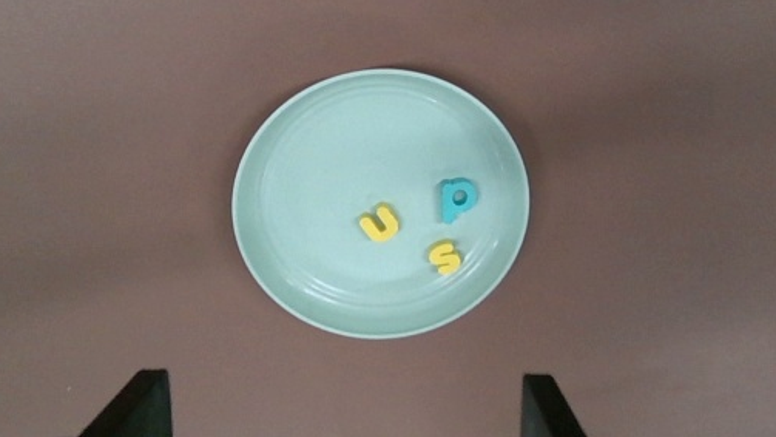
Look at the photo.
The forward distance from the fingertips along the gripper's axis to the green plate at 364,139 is 244 mm.
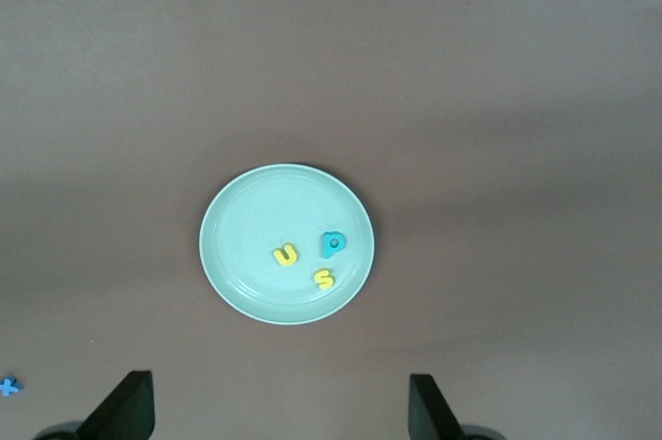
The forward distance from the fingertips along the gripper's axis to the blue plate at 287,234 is 348 mm.
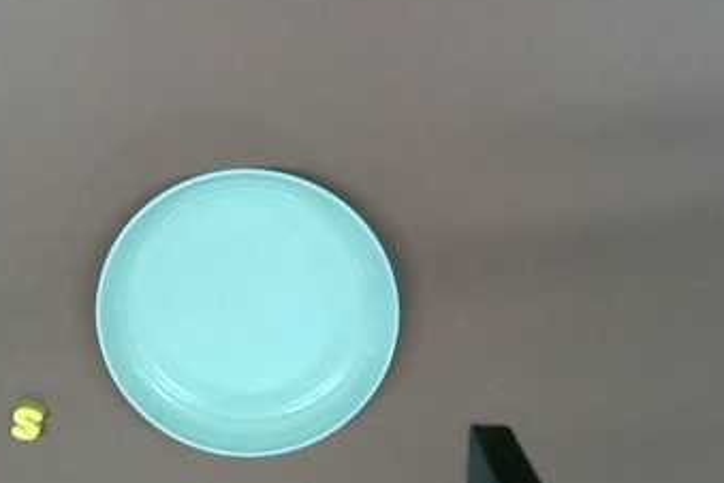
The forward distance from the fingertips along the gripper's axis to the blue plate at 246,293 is 387 mm.
